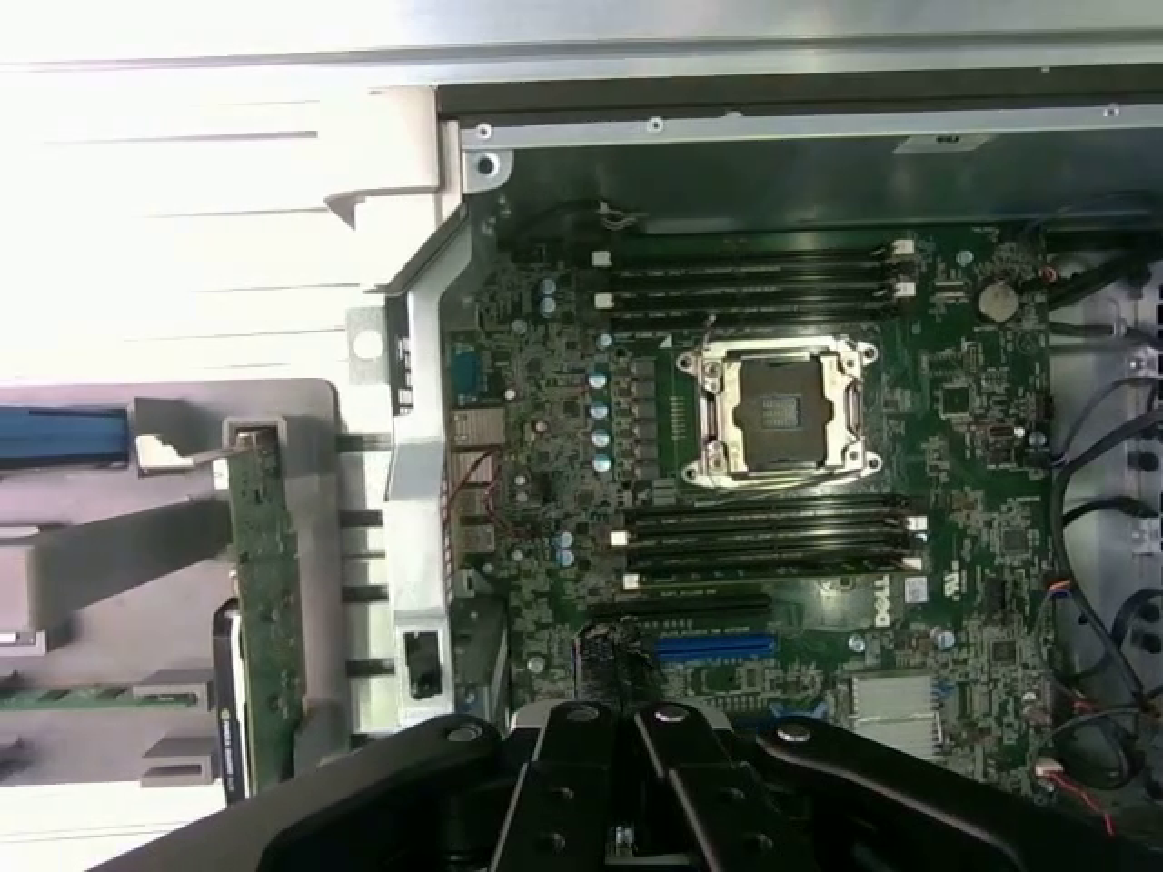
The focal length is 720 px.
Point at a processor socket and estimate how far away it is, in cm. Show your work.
Position in the image: (782, 422)
Endpoints: (700, 415), (860, 409)
Span in the image = sqrt((860 - 700)^2 + (415 - 409)^2) = 160 px
Actual span ≈ 8.1 cm
Distance = focal length * actual span / span in the image = 720 * 8.1 / 160 = 36.5 cm
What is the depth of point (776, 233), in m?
0.354
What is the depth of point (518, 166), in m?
0.218
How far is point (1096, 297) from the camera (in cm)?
38.2
